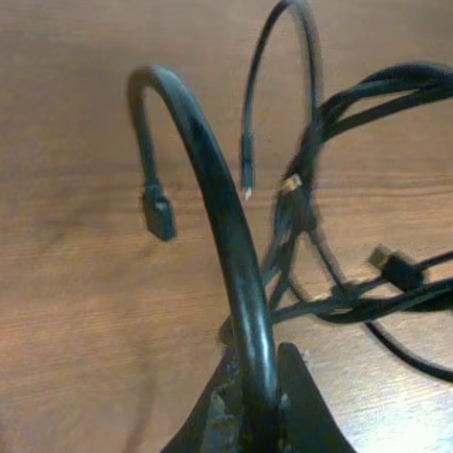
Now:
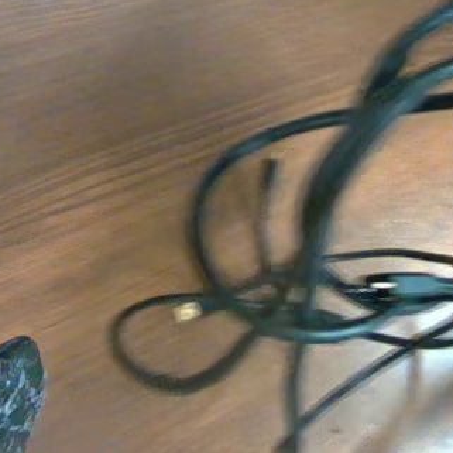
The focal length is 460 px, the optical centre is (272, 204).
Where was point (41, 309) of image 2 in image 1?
[81, 293]
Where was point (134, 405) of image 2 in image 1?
[132, 415]
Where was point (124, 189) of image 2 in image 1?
[189, 211]
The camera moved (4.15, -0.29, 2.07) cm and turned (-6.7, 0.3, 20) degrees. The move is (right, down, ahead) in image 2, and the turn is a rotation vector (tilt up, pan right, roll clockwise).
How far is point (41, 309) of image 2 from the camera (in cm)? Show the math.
Match in image 1: (81, 293)
Lens distortion: small
Without the rotation = (81, 293) rotated by (6.7, -0.3, -20) degrees = (115, 298)
Shift in x = 115 - 41 = 74 px
Pixels from centre = 115 - 272 = -157 px
Depth = (focal length * move right - pixels from centre * move ahead) / shift = (460 * 4.15 - (-157) * 2.07) / 74 = (1909 - (-324.99)) / 74 = 2233.99 / 74 = 30.2 cm
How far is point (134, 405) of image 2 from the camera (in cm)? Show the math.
Match in image 1: (132, 415)
Lens distortion: small
Without the rotation = (132, 415) rotated by (6.7, -0.3, -20) degrees = (204, 387)
Shift in x = 204 - 134 = 70 px
Pixels from centre = 204 - 272 = -68 px
Depth = (focal length * move right - pixels from centre * move ahead) / shift = (460 * 4.15 - (-68) * 2.07) / 70 = (1909 - (-140.76)) / 70 = 2049.76 / 70 = 29.3 cm
